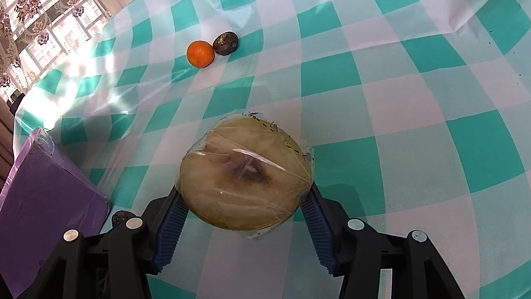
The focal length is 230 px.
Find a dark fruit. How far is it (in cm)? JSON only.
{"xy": [226, 42], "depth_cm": 32.8}
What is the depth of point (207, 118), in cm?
24.8
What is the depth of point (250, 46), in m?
0.32
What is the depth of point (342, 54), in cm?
21.4
